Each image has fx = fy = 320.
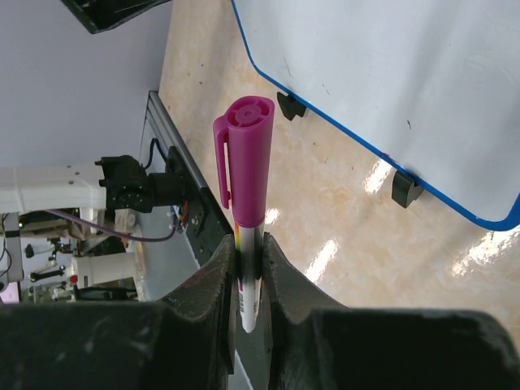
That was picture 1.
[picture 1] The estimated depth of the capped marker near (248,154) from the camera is 8.0cm.
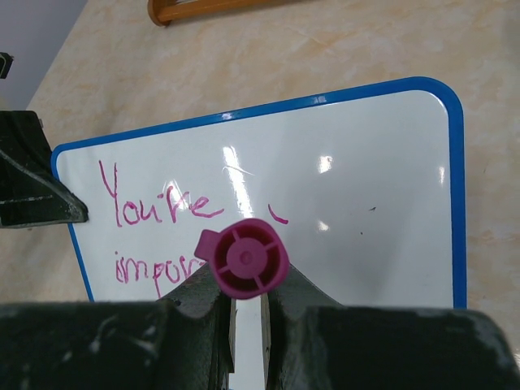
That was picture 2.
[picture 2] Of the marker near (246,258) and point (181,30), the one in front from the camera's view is the marker near (246,258).
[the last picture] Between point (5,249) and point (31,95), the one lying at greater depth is point (31,95).
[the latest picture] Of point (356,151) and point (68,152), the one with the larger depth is point (68,152).
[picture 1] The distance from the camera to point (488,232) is 20.0cm.
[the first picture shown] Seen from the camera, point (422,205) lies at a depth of 23.5cm.
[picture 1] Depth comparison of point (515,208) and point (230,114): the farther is point (515,208).
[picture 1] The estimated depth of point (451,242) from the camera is 21.9cm.
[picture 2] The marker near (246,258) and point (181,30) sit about 51.0cm from each other.
